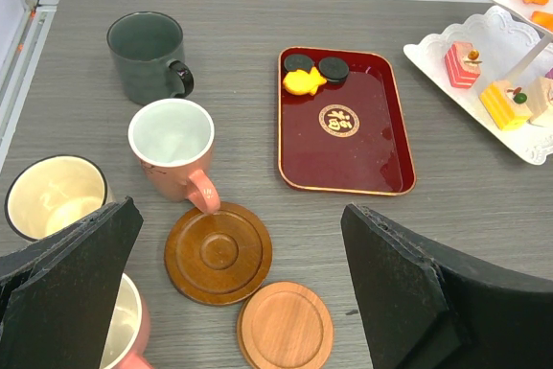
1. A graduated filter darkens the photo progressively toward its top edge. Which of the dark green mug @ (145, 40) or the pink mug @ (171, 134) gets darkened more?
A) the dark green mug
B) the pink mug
A
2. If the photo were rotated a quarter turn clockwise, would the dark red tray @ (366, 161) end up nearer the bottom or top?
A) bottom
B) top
A
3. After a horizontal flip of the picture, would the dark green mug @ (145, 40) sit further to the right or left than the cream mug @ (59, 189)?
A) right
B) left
B
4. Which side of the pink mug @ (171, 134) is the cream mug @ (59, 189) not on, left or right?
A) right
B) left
A
